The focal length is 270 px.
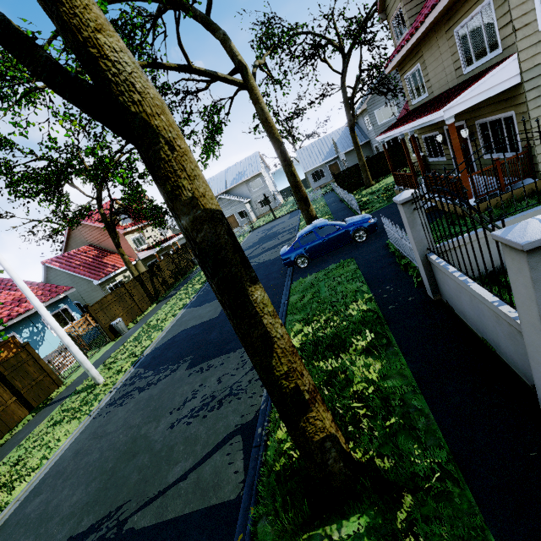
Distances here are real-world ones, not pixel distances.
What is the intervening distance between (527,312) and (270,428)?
4.40m

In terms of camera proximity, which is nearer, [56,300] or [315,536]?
[315,536]

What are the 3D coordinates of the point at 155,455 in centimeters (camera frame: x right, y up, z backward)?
(-253, -406, -594)

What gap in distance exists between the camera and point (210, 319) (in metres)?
12.2

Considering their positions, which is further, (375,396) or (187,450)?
(187,450)

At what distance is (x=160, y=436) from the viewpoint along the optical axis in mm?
6430

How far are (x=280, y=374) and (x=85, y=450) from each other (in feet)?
25.2

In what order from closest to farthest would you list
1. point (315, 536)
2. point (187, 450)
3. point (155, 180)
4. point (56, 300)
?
point (155, 180), point (315, 536), point (187, 450), point (56, 300)

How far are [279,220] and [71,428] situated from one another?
2700 cm

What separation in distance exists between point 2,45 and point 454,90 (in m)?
11.5

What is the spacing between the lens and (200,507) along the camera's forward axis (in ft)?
14.3

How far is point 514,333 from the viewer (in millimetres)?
3467

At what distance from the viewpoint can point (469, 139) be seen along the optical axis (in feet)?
34.0

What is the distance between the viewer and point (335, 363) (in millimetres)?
5566

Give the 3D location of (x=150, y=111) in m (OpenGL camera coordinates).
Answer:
(-1.07, 1.43, -2.43)

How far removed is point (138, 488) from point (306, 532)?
3.75 meters

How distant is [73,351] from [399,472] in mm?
11779

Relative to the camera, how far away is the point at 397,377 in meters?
4.73

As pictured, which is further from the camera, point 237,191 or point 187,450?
point 237,191

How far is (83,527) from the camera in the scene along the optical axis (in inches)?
199

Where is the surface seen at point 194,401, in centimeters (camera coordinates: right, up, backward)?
(-197, -342, -705)

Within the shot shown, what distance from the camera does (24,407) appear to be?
11.4 metres

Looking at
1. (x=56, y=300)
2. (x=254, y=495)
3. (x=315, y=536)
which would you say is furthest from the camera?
(x=56, y=300)
